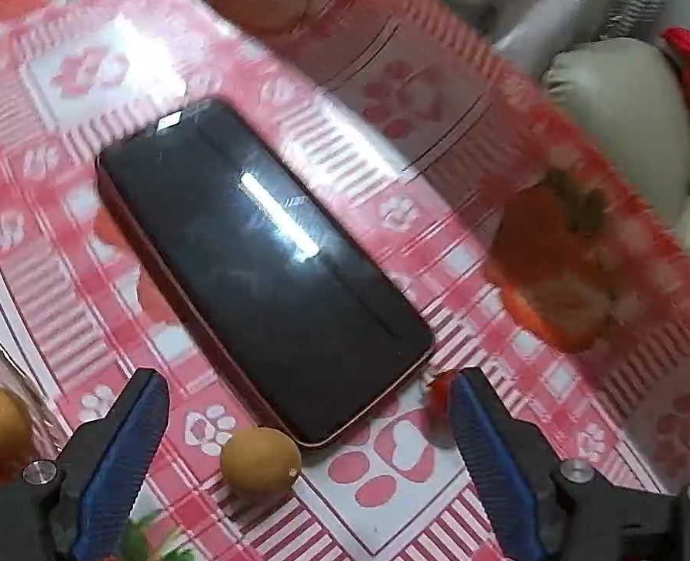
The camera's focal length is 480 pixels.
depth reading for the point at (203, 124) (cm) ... 20.3
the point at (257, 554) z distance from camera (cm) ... 14.6
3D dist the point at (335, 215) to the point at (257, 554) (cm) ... 13.9
